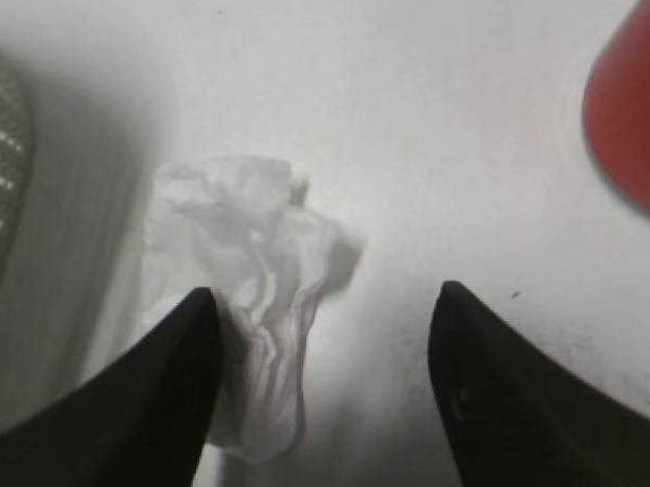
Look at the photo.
<question>Need to know if the point @ (635, 102) is further from the camera than the surface at (451, 221). Return JSON.</question>
<answer>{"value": false}</answer>
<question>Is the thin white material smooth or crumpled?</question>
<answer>Crumpled and creased.</answer>
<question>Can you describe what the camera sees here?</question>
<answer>A thin, crinkled white piece of tissue or plastic lies on a pale surface with some dark specks and marks. Two dark gripper fingers reach in from the bottom, with the left one over the white piece. Part of a rounded red object shows at the right edge, and something grey and textured shows at the left edge.</answer>
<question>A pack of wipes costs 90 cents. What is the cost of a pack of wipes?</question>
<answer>A pack of wipes costs 90 cents.</answer>
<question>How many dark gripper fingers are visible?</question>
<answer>Two dark gripper fingers are visible.</answer>
